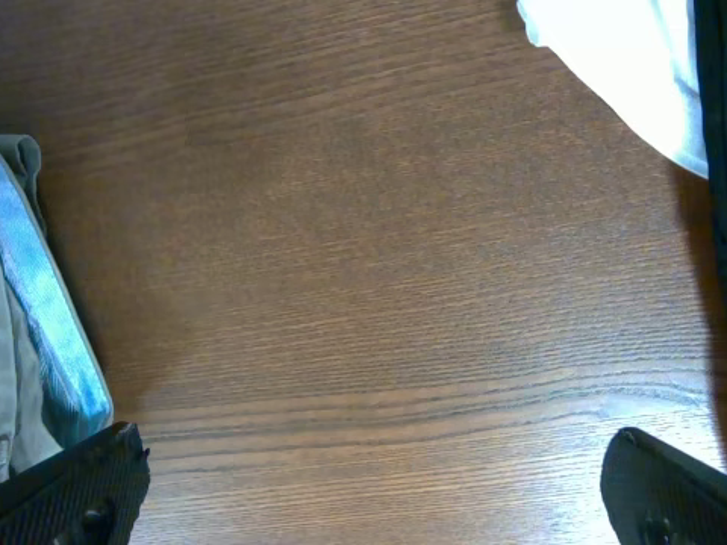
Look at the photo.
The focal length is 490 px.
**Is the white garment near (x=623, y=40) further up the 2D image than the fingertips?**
Yes.

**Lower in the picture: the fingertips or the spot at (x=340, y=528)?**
In the picture, the spot at (x=340, y=528) appears lower than the fingertips.

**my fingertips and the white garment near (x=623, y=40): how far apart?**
About 226 mm from the white garment near (x=623, y=40).

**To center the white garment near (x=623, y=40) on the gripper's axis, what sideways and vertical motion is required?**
It's 115 mm right and 75 mm up.

